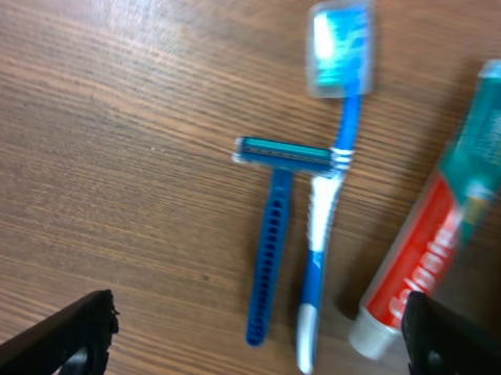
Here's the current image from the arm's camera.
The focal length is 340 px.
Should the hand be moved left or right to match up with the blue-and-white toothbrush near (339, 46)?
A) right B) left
A
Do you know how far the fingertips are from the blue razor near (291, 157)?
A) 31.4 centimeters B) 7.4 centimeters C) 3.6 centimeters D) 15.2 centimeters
B
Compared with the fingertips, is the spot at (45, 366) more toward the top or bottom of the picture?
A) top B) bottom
B
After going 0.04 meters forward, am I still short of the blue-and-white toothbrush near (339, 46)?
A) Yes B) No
A
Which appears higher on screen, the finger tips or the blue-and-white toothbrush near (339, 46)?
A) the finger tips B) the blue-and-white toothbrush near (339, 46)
B
